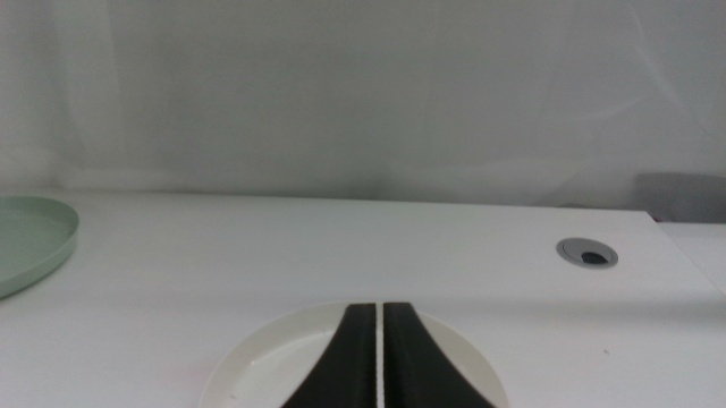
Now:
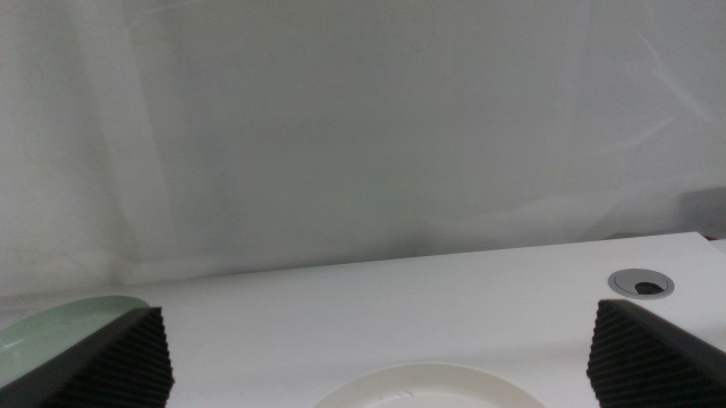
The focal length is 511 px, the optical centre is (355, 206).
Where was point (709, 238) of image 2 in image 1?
[656, 219]
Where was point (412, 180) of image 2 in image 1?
[381, 122]
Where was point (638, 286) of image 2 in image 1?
[584, 255]
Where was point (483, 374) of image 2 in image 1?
[427, 319]
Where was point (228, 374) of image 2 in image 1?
[167, 291]
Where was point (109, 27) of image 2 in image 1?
out of view
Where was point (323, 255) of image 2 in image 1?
[280, 186]
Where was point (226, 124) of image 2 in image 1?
[192, 29]
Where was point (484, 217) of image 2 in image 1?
[448, 169]
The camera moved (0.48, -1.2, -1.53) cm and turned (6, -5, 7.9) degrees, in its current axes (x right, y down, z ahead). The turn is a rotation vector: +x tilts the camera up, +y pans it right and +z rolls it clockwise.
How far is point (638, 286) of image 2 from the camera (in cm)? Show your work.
Match in image 1: (584, 255)
Lens distortion: small
Corrected for the turn = (584, 255) rotated by (-6, 5, -7.9) degrees = (652, 276)
Shift in x = 652 − 638 = 14 px
Pixels from centre = 652 − 355 = 297 px
Depth = (focal length × move right − pixels from centre × move ahead) / shift = (511 × 0.48 − 297 × (-1.53)) / 14 = (245.28 − (-454.41)) / 14 = 699.69 / 14 = 50.0 cm
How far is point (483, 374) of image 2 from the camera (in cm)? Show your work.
Match in image 1: (427, 319)
Lens distortion: small
Corrected for the turn = (427, 319) rotated by (-6, 5, -7.9) degrees = (495, 364)
Shift in x = 495 − 483 = 12 px
Pixels from centre = 495 − 355 = 140 px
Depth = (focal length × move right − pixels from centre × move ahead) / shift = (511 × 0.48 − 140 × (-1.53)) / 12 = (245.28 − (-214.2)) / 12 = 459.48 / 12 = 38.3 cm
